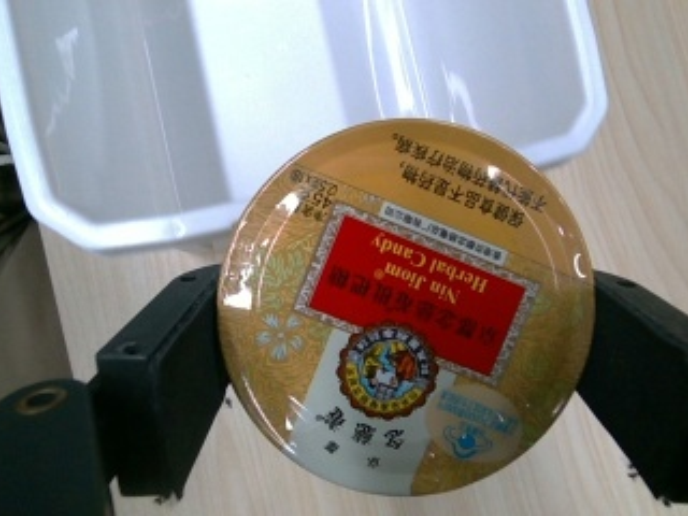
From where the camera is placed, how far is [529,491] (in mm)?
270

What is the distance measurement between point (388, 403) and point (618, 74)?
309 mm

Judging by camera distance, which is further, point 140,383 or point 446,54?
point 446,54

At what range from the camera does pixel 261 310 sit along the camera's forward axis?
83 millimetres

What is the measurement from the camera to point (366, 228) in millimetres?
82

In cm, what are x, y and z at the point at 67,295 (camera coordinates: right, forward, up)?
(-14.5, 24.7, -2.0)

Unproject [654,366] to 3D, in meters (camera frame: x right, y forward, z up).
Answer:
(0.049, 0.073, -0.017)

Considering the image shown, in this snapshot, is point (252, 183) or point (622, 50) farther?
point (622, 50)

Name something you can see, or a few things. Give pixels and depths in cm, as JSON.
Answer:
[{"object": "round candy tin", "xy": [407, 306], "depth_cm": 8.3}]

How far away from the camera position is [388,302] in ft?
0.27

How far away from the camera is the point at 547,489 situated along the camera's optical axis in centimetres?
27.1

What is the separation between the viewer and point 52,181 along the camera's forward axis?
0.400 ft

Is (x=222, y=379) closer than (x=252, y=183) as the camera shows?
Yes

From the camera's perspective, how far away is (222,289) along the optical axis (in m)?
0.08

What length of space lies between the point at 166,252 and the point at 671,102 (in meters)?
0.33

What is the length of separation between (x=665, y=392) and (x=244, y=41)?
0.883ft

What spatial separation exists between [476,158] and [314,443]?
58 mm

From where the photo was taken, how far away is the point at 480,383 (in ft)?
0.27
